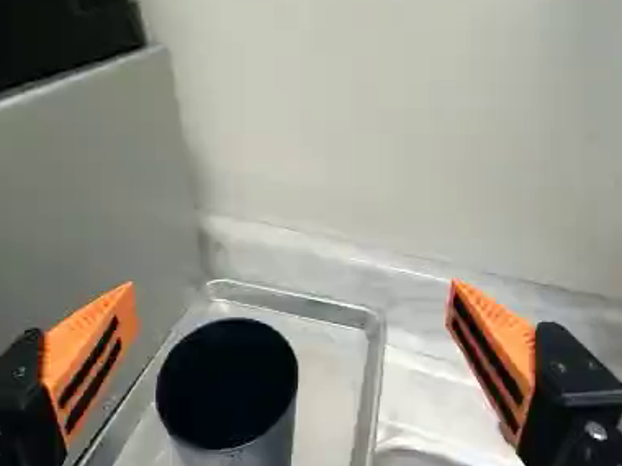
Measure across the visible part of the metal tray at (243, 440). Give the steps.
Physical size ≈ 23.9 cm
Edges: (107, 424), (371, 455)
Size in the image = √((371 − 107)² + (455 − 424)²) = 266 px
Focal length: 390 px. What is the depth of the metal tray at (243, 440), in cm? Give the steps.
Depth = focal length × physical size ÷ size in the image = 390 × 23.9 ÷ 266 = 35.0 cm
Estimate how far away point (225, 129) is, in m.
0.448
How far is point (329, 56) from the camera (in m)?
0.367
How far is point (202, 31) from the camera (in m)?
0.395
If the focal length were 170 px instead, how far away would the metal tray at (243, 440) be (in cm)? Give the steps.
Depth = focal length × physical size ÷ size in the image = 170 × 23.9 ÷ 266 = 15.3 cm
